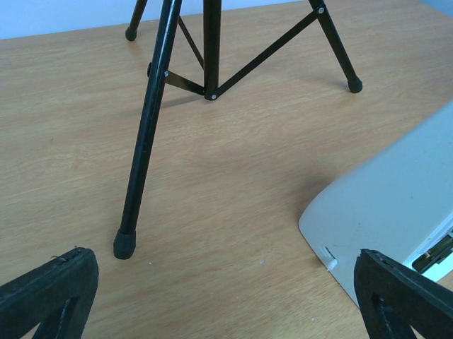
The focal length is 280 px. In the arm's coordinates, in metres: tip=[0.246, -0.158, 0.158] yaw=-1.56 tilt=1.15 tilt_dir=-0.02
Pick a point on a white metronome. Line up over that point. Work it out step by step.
White metronome: at (391, 207)
Going straight down, the gripper lands at: (211, 336)
Gap right in the image: about 0.111 m
Gap up in the image: about 0.060 m
Image right, in the arm's axes = (cos(yaw), sin(yaw)) = (cos(-1.56), sin(-1.56)) = (0.011, -1.000)
Image up, in the arm's axes = (-sin(yaw), cos(yaw)) = (1.000, 0.011)
Move = gap right * image right + gap up * image up = 0.111 * (0.011, -1.000) + 0.060 * (1.000, 0.011) = (0.061, -0.110) m
New position = tip + move = (0.246, -0.158) + (0.061, -0.110) = (0.307, -0.268) m
Length of the move = sqrt(0.061^2 + (-0.110)^2) = 0.126 m
Lined up already (within 0.02 m)? 0.126 >= 0.02, so no
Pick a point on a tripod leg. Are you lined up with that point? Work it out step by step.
Tripod leg: at (124, 240)
Going straight down, the gripper lands at: (211, 336)
Gap right in the image: about -0.077 m
Gap up in the image: about 0.066 m
Image right, in the arm's axes = (cos(yaw), sin(yaw)) = (cos(-1.56), sin(-1.56)) = (0.011, -1.000)
Image up, in the arm's axes = (-sin(yaw), cos(yaw)) = (1.000, 0.011)
Move = gap right * image right + gap up * image up = -0.077 * (0.011, -1.000) + 0.066 * (1.000, 0.011) = (0.065, 0.078) m
New position = tip + move = (0.246, -0.158) + (0.065, 0.078) = (0.311, -0.080) m
Length of the move = sqrt(0.065^2 + 0.078^2) = 0.102 m
Lined up (within 0.02 m)? 0.102 >= 0.02, so no
